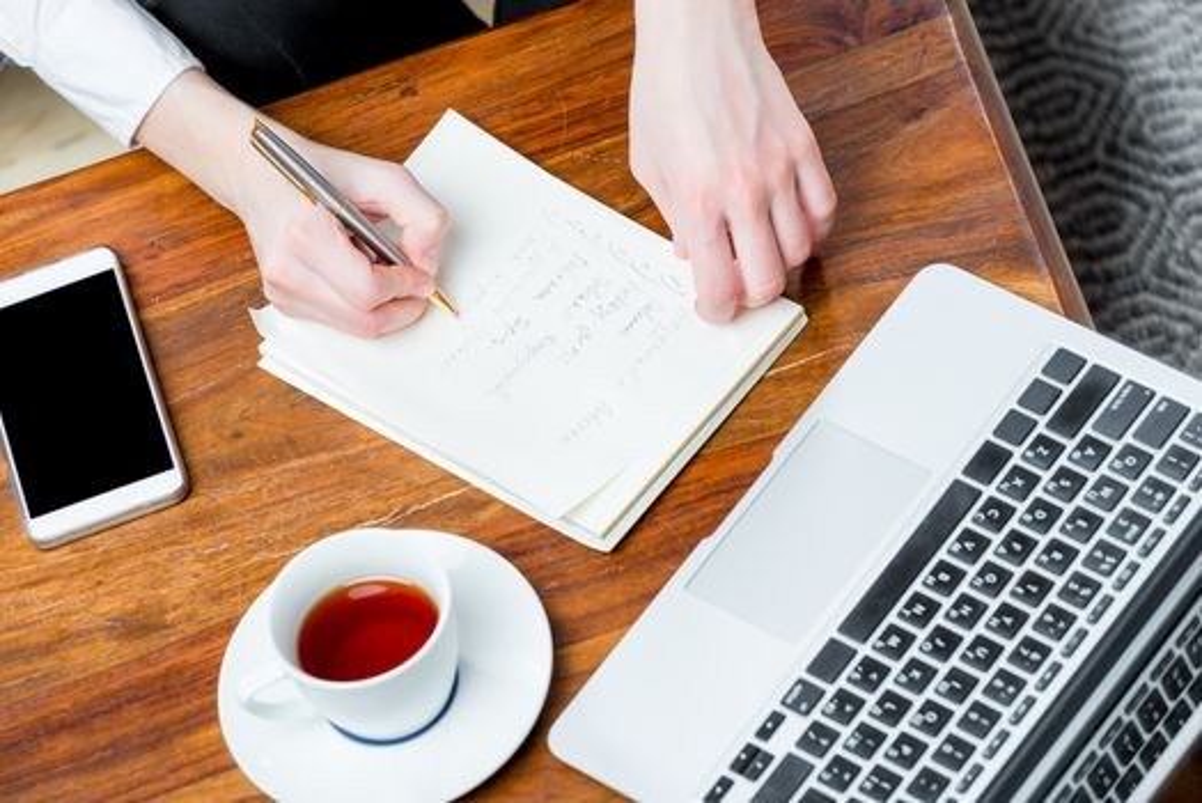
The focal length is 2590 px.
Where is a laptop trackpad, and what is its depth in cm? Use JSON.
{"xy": [808, 531], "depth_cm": 122.9}
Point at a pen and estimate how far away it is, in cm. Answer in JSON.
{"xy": [331, 200], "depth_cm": 129.9}
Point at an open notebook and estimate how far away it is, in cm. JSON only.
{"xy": [540, 347], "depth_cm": 129.6}
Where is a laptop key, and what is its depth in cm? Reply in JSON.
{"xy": [909, 560], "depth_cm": 120.3}
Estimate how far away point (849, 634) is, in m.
1.191
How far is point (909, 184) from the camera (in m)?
1.308
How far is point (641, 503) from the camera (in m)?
1.253
